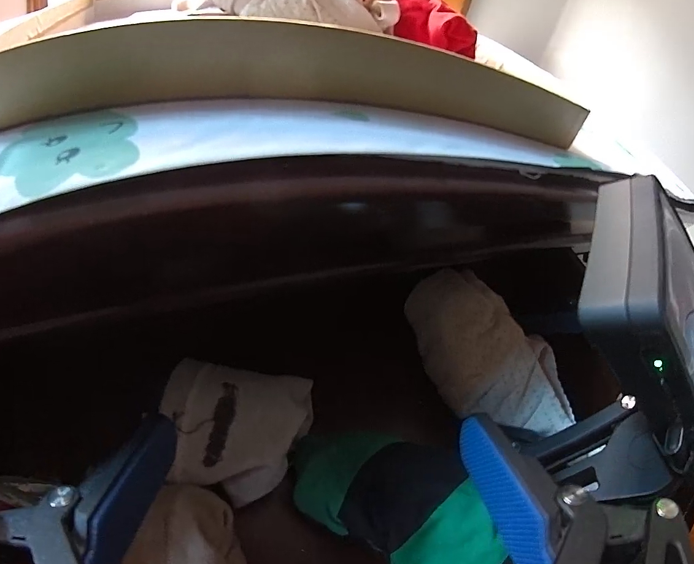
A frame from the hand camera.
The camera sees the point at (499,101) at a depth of 6 inches.
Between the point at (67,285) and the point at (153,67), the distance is 3 inches.
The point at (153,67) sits 4 inches from the camera.
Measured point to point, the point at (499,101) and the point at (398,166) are 3 inches apart.
